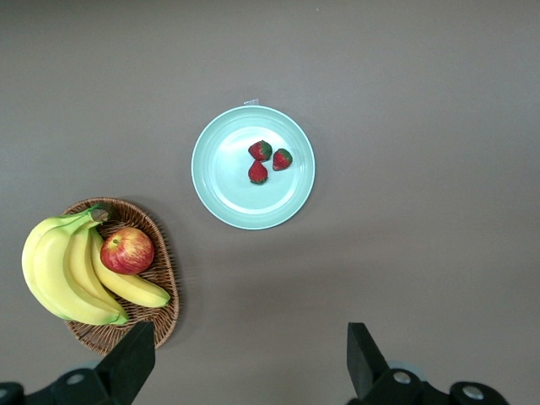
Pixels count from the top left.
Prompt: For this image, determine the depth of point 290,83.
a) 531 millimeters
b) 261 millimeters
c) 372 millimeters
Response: a

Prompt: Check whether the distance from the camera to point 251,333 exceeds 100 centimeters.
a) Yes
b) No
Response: b

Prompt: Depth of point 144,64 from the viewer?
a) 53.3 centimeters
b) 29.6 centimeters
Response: a

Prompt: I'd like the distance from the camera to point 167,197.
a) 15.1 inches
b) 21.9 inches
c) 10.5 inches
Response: b

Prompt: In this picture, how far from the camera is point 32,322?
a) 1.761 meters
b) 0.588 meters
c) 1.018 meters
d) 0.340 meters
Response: b

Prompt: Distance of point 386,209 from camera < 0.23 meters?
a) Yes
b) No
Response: b

